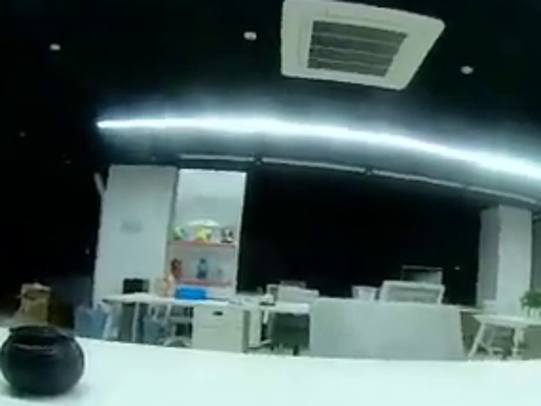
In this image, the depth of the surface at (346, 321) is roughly 1.0 m.
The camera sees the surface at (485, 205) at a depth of 5.8 m.
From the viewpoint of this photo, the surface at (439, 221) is 5.5 m away.
